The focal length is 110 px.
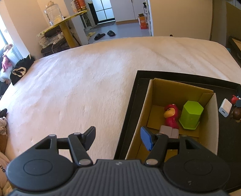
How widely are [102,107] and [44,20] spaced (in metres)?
1.908

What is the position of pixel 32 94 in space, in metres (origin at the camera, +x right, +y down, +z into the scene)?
(-0.497, -0.021, 0.504)

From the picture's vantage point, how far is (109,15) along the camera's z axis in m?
2.531

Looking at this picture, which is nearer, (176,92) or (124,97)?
(176,92)

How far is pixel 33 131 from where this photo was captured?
34.3 cm

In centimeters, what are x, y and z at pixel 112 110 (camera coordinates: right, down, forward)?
(-2.4, 3.7, 32.8)

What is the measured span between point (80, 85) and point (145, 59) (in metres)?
0.294

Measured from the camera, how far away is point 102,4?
2288 millimetres

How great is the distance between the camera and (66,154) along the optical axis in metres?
0.268

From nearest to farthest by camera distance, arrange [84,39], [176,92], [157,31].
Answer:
[176,92]
[157,31]
[84,39]

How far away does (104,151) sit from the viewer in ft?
0.848

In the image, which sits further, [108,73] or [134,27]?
[134,27]

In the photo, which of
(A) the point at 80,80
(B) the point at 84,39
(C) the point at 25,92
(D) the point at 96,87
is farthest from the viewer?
(B) the point at 84,39

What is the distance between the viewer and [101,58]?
0.538 m

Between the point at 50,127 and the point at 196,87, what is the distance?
1.458ft

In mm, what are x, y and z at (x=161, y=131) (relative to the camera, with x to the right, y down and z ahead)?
(84, 69, 218)

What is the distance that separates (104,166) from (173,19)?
167.7 cm

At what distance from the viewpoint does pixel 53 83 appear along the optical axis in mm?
513

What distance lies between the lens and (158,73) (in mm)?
347

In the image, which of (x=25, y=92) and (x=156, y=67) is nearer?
(x=156, y=67)

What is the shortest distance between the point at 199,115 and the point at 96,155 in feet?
0.842

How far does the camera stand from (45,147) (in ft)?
0.238

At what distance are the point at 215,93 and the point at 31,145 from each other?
581 millimetres
